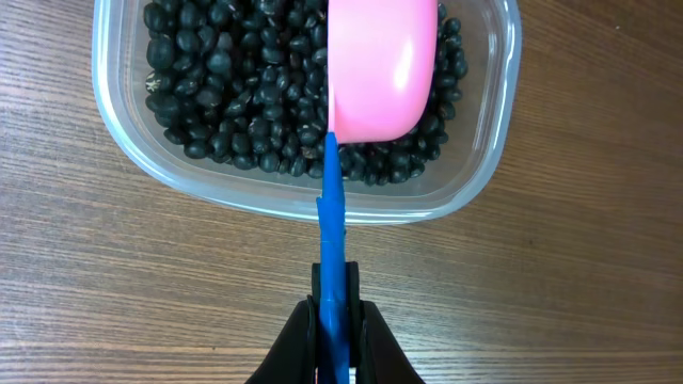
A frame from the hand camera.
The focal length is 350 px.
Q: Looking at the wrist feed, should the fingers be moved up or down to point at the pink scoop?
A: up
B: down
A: A: up
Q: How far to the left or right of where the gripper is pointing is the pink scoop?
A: Right: 0.014m.
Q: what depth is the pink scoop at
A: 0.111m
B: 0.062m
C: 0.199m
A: A: 0.111m
